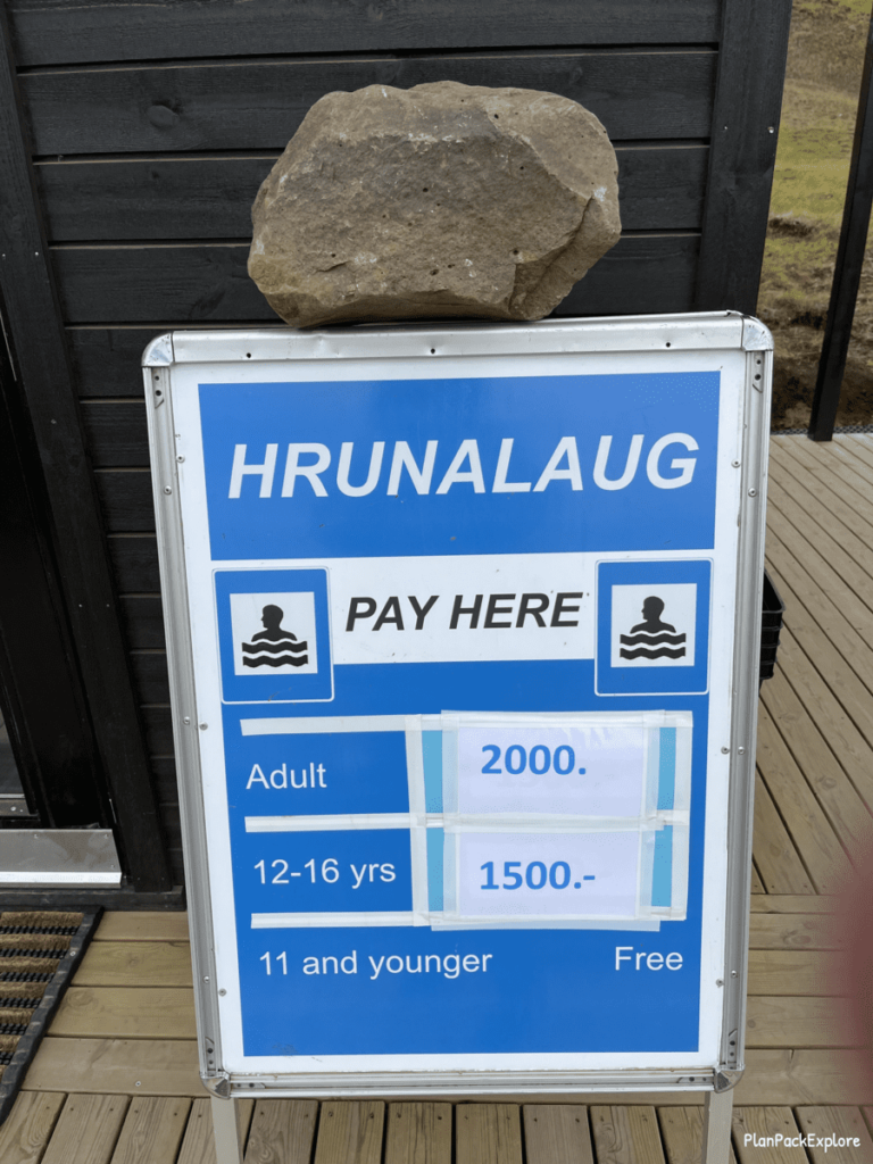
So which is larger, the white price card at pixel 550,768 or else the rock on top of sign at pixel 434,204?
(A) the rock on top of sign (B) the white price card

(A)

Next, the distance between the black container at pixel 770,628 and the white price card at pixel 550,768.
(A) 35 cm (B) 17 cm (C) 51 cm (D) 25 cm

(C)

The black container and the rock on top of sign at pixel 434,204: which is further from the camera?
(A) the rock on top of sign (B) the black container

(B)

